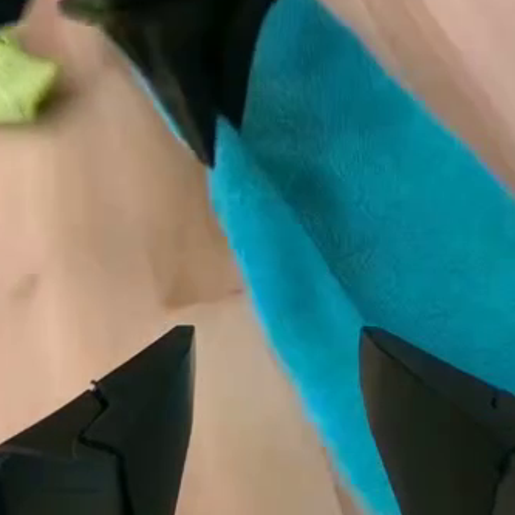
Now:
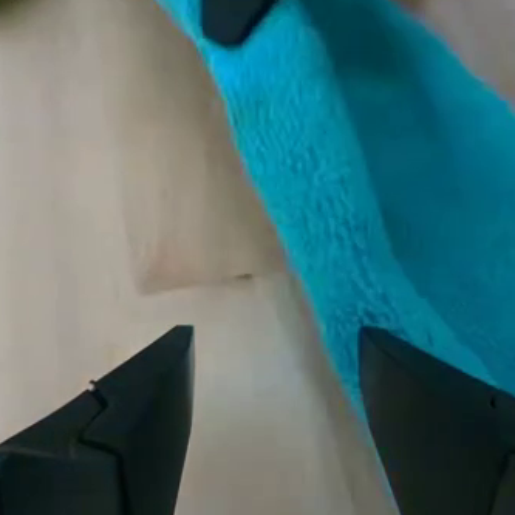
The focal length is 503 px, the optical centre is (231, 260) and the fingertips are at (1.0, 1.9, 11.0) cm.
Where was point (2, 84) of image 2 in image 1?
[55, 172]
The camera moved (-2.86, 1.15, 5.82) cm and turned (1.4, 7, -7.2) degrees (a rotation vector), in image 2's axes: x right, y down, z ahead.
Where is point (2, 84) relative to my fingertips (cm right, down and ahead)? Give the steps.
In image 1: (55, 172)
Lens distortion: small
With the camera's turn undone = (55, 172) rotated by (-1.4, -7, 7.2) degrees = (-4, 154)
Disparity in y = 154 - 84 = 70 px
Pixels from centre = 154 - 260 = -106 px
Depth = (focal length * move down - pixels from centre * move ahead) / disparity = (503 * 1.15 - (-106) * 5.82) / 70 = (578.45 - (-616.92)) / 70 = 1195.37 / 70 = 17.1 cm
Right of the camera = (x - centre x) * depth / focal length = (2 - 231) * 17.1 / 503 = -7.8 cm
Down from the camera = (y - centre y) * depth / focal length = (84 - 260) * 17.1 / 503 = -6.0 cm
From the fingertips = (right, down, depth) - fingertips = (-7.8, -6.0, 17.1) - (1.0, 1.9, 11.0) = (-8.8, -7.9, 6.1) cm
Between the fingers? no
